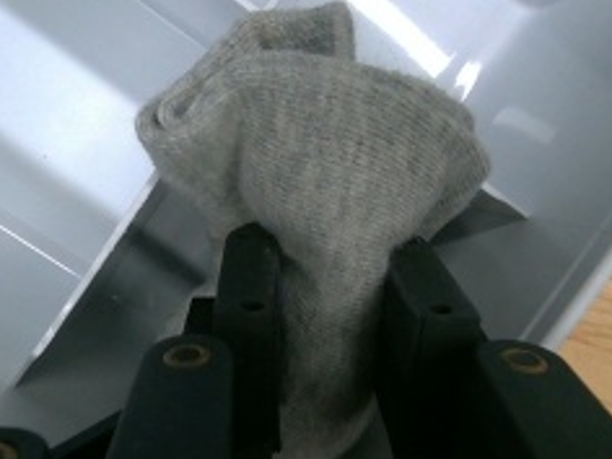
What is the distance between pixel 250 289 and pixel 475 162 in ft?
0.13

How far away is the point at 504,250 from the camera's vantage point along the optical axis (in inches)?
3.70

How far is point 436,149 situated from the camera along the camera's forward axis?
0.08 m

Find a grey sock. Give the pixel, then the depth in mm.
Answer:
[315, 136], 81 mm

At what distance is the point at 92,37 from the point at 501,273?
0.11 metres

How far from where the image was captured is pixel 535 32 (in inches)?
6.11

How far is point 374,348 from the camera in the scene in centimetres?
8.7

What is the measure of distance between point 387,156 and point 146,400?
46 mm

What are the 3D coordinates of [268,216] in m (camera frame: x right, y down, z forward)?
(-0.006, -0.002, 0.088)

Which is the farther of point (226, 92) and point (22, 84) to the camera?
point (22, 84)

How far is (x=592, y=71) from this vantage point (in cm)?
12.0

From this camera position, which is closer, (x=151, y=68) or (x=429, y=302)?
(x=429, y=302)

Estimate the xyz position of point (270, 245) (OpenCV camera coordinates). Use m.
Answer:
(-0.006, 0.003, 0.089)

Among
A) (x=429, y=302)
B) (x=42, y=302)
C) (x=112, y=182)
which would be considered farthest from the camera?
(x=112, y=182)

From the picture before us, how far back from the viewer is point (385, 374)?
0.271ft

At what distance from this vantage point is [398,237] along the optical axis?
8.6cm

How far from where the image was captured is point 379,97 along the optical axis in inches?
3.21

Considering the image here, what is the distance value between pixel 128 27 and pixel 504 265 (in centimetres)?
10.8
